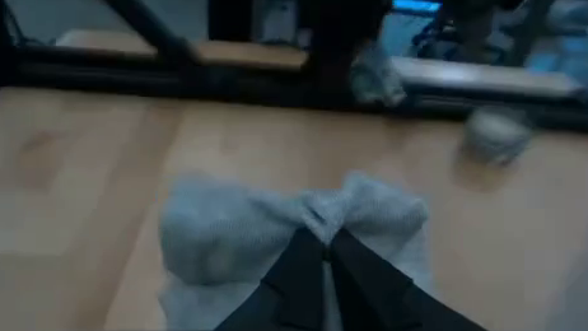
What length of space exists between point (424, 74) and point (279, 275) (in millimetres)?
530

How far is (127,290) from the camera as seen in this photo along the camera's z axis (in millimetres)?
258

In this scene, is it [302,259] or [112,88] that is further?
[112,88]

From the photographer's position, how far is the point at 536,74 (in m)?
0.615

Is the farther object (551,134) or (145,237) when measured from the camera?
(551,134)

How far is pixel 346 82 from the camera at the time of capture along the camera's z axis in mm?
471

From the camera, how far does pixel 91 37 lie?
528 millimetres

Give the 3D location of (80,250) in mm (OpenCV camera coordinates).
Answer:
(-149, 59, 280)

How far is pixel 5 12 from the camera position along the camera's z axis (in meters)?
0.418

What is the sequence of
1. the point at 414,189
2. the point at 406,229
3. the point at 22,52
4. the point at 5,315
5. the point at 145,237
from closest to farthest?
the point at 406,229 < the point at 5,315 < the point at 145,237 < the point at 414,189 < the point at 22,52

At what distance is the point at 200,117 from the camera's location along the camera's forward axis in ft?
1.456

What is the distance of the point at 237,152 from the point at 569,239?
0.298m

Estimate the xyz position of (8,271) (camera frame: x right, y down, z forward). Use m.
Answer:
(-0.186, 0.069, 0.259)

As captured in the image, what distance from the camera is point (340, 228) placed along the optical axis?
107 millimetres

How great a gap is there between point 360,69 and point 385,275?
1.372ft

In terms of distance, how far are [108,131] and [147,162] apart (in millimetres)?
68

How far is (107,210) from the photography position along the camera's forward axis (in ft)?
1.029

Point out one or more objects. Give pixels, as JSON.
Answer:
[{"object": "sock", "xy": [218, 231]}]
